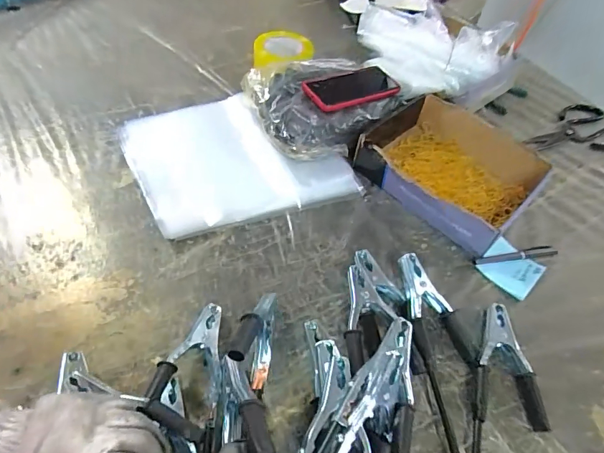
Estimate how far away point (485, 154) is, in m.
0.63
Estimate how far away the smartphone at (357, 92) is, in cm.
69.5
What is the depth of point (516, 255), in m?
0.58
